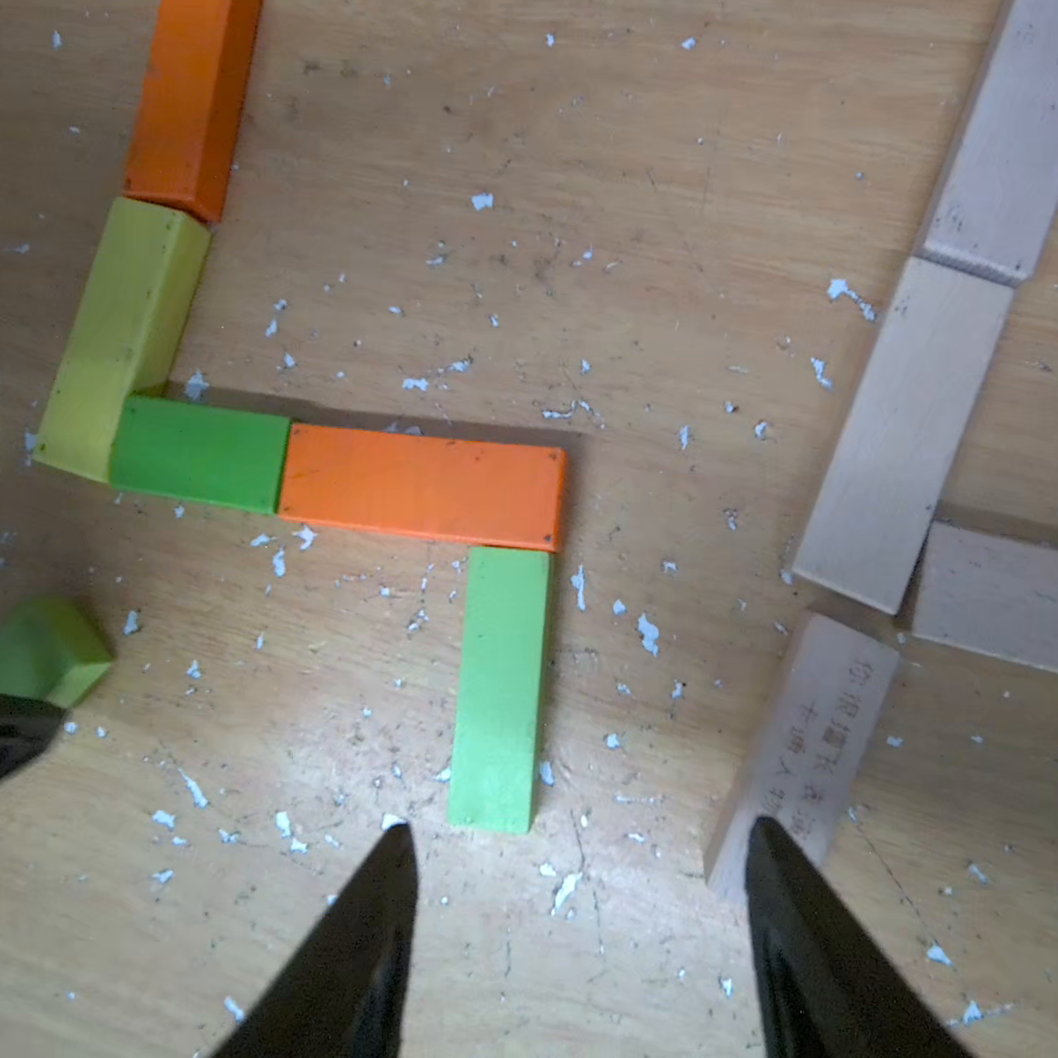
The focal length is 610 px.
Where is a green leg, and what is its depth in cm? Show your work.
Location: (499, 687)
Edges: (458, 686), (542, 693)
Size in the image = √((542 − 458)² + (693 − 686)²) = 84 px
Real size ≈ 2.5 cm
Distance from the camera = focal length × real size / size in the image = 610 × 2.5 / 84 = 18.2 cm
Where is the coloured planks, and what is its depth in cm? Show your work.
Location: (424, 495)
Edges: (282, 471), (564, 501)
Size in the image = √((564 − 282)² + (501 − 471)²) = 284 px
Real size ≈ 9.1 cm
Distance from the camera = focal length × real size / size in the image = 610 × 9.1 / 284 = 19.5 cm
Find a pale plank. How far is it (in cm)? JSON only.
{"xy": [809, 732], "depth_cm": 16.3}
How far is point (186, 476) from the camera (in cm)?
19.7
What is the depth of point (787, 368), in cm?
18.7
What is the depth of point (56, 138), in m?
0.23
